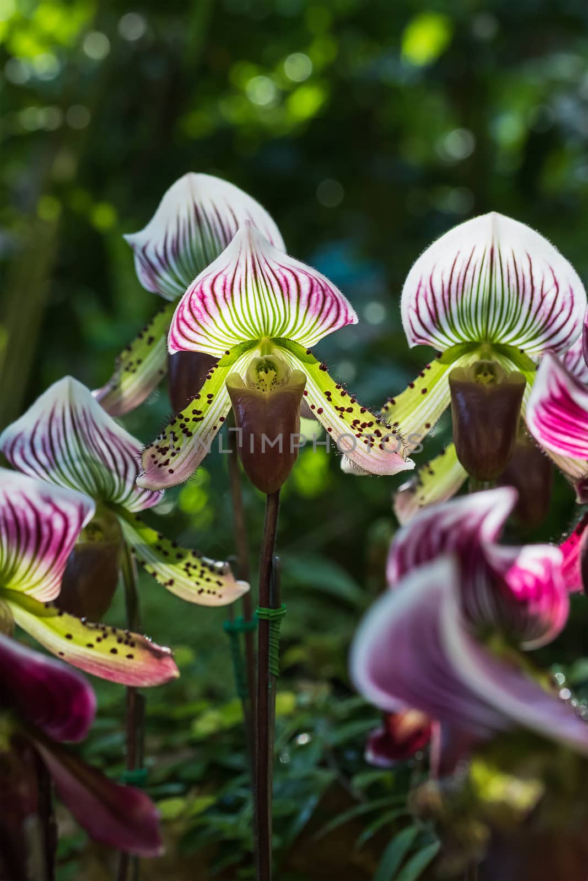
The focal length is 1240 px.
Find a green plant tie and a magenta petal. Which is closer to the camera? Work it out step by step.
Green plant tie: pixel (236, 650), depth ~ 59.0 cm
Magenta petal: pixel (103, 804), depth ~ 39.2 cm
Depths: 39.2 < 59.0
Closer: magenta petal
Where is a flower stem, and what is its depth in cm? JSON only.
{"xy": [242, 575], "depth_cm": 57.9}
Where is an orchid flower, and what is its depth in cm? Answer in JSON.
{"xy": [263, 330], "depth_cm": 47.5}
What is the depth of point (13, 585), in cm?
43.9
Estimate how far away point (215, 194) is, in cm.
54.4
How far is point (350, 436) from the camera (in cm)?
48.9
